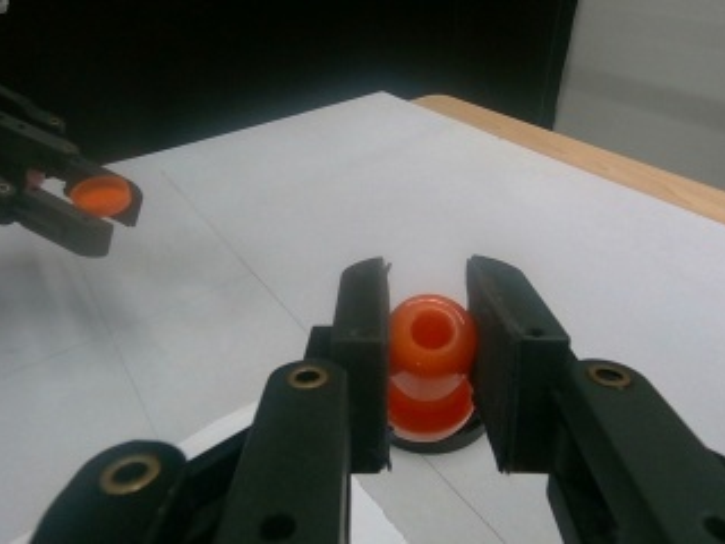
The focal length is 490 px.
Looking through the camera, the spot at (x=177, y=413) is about 0.243 m away.
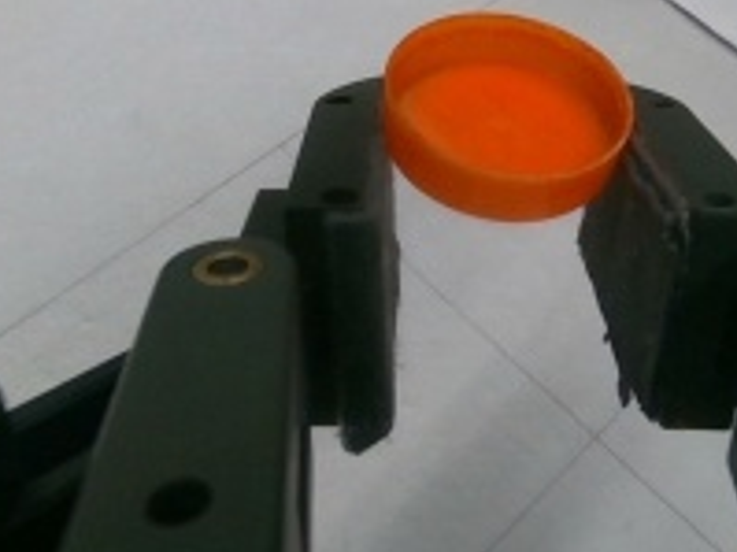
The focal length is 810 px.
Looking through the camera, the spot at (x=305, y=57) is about 0.195 m away.
